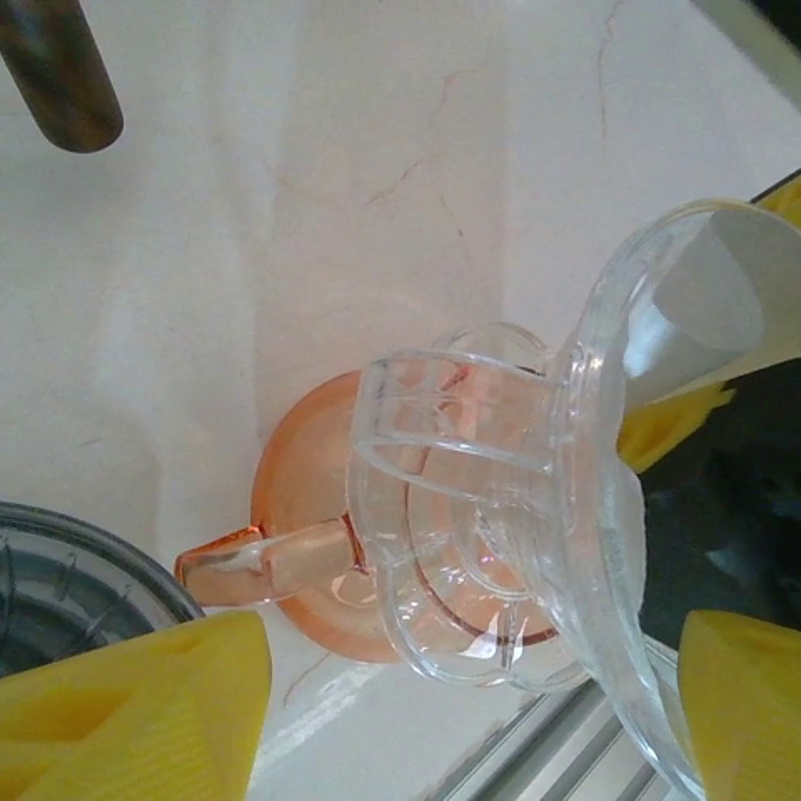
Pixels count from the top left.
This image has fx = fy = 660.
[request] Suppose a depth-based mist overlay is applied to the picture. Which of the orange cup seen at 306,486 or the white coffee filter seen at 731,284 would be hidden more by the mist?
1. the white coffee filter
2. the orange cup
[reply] 2.
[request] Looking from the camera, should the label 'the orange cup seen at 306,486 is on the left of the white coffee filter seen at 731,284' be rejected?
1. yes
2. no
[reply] 2.
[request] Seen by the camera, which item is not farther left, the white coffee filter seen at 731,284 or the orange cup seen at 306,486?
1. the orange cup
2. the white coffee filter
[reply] 2.
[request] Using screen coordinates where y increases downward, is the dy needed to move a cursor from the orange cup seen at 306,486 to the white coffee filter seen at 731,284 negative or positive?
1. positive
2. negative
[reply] 2.
